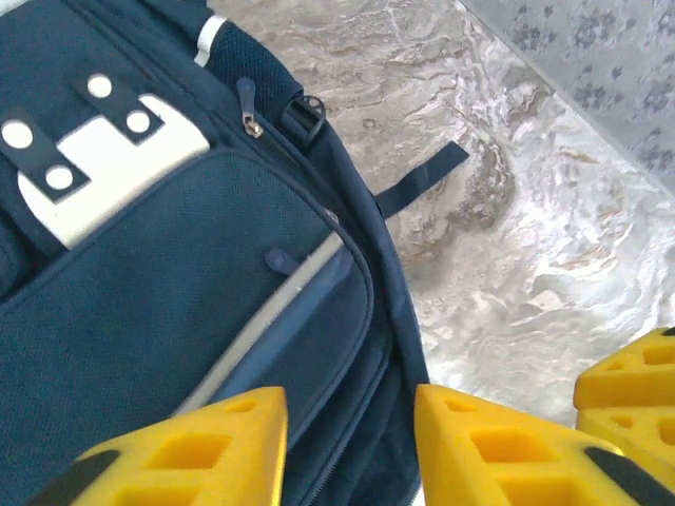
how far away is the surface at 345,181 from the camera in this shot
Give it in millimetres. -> Roughly 290 millimetres.
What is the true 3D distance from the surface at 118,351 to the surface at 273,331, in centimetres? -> Roughly 8.2 centimetres.
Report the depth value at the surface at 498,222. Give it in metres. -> Roughly 0.394 metres.
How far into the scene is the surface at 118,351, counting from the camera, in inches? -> Roughly 8.6 inches.
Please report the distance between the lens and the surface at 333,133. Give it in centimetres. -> Roughly 30.2 centimetres.
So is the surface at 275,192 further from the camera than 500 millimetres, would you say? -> Nope.
